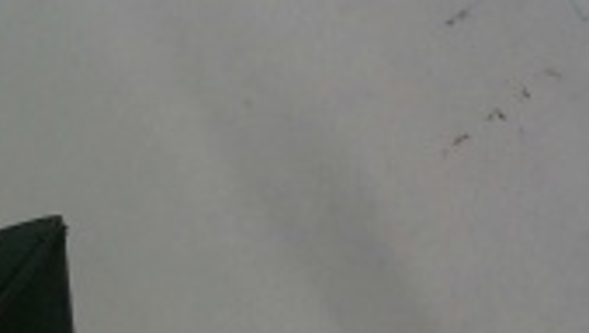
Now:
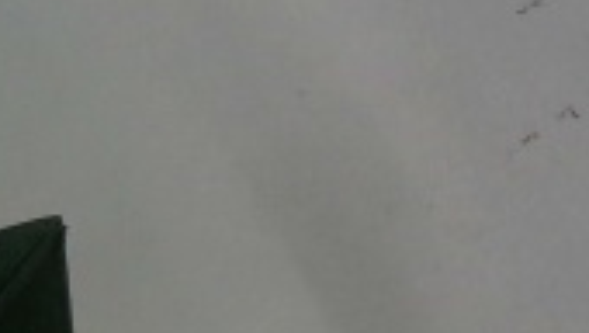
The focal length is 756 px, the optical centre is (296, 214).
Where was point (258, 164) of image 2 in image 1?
[210, 170]
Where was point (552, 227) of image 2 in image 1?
[485, 221]
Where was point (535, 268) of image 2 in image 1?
[471, 260]
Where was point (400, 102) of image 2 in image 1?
[340, 109]
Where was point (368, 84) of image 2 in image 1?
[311, 93]
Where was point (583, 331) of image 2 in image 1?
[518, 317]
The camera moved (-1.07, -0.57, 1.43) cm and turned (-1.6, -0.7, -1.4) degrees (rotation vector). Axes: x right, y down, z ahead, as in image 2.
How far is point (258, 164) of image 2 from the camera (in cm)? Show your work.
Same point in image 1: (210, 170)
Lens distortion: small
Without the rotation = (210, 170) rotated by (1.6, 0.7, 1.4) degrees = (221, 147)
Disparity in x = 221 - 258 = -37 px
Pixels from centre = 221 - 296 = -75 px
Depth = (focal length * move right - pixels from centre * move ahead) / disparity = (756 * (-1.07) - (-75) * 1.43) / (-37) = (-808.92 - (-107.25)) / (-37) = -701.67 / (-37) = 19.0 cm
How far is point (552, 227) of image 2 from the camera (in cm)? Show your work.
Same point in image 1: (485, 221)
Lens distortion: small
Without the rotation = (485, 221) rotated by (1.6, 0.7, 1.4) degrees = (495, 205)
Disparity in x = 495 - 552 = -57 px
Pixels from centre = 495 - 296 = 199 px
Depth = (focal length * move right - pixels from centre * move ahead) / disparity = (756 * (-1.07) - 199 * 1.43) / (-57) = (-808.92 - 284.57) / (-57) = -1093.49 / (-57) = 19.2 cm
